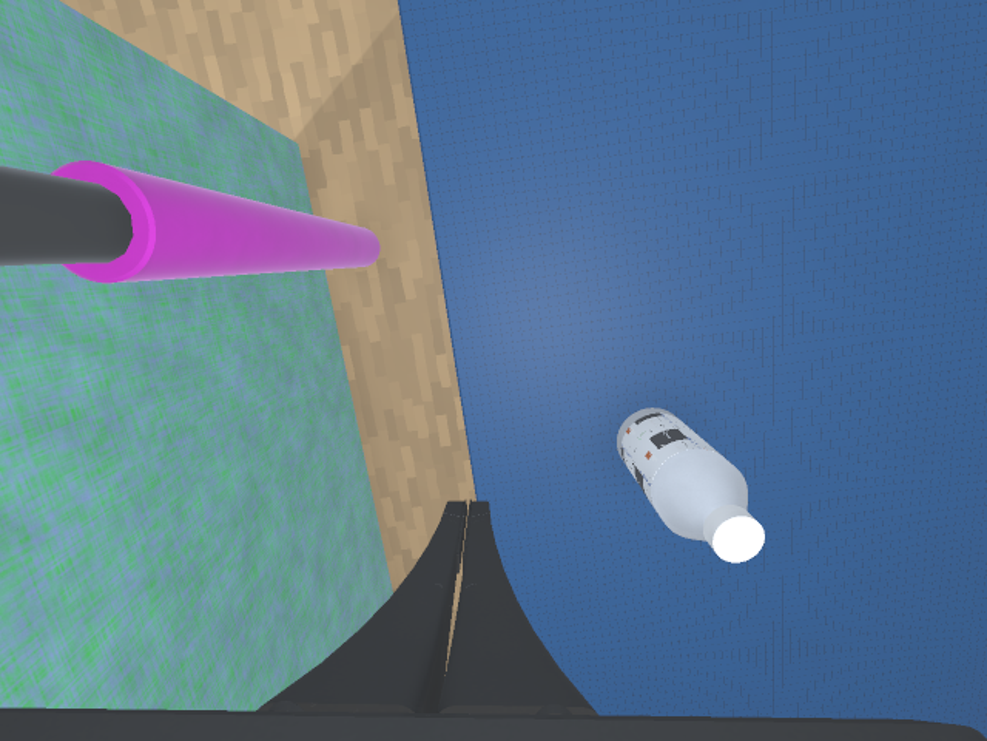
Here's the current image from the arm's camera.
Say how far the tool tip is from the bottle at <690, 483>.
204 mm
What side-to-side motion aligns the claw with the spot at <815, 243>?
267 mm to the right
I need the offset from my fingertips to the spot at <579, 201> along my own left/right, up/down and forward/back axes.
73 mm to the right, 124 mm up and 262 mm forward
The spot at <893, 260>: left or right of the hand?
Right
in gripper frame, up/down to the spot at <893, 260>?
78 mm up
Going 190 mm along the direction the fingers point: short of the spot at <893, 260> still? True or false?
True
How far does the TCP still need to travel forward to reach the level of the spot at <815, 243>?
266 mm
